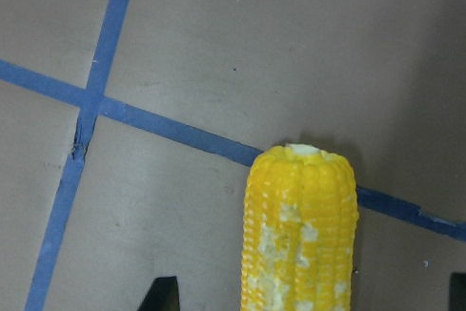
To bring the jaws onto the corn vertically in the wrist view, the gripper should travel 5 mm up.
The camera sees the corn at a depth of 181 mm.
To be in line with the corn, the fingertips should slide 3 mm to the left.
